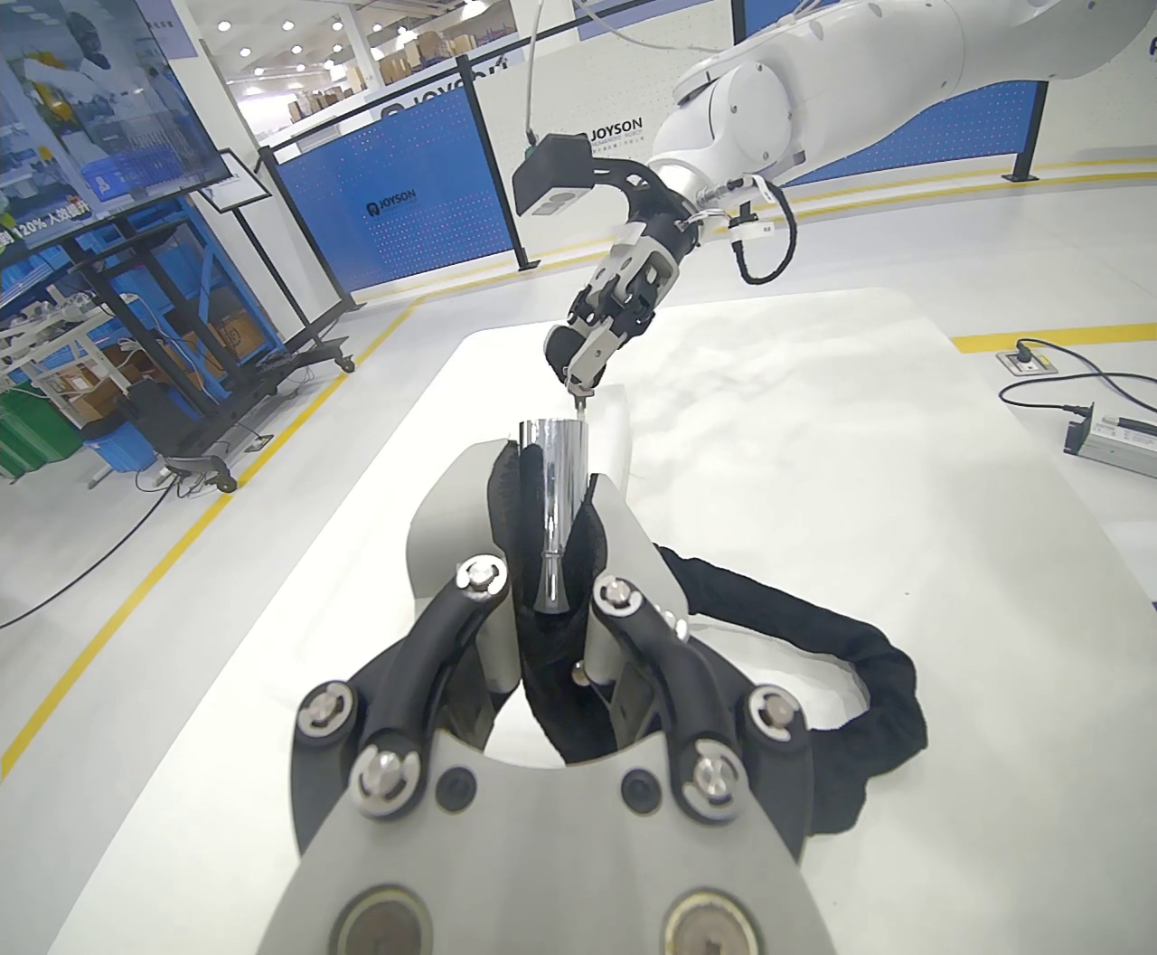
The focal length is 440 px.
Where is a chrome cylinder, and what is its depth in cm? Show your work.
Pixel: (552, 446)
Edges: (554, 419), (554, 613)
Span in the image = 613 - 419 = 194 px
Physical span ~ 5.4 cm
Depth = focal length * physical span / span in the image = 440 * 5.4 / 194 = 12.2 cm
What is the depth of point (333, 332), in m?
3.131
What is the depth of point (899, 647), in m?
0.232
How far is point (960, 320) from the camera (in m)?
1.367
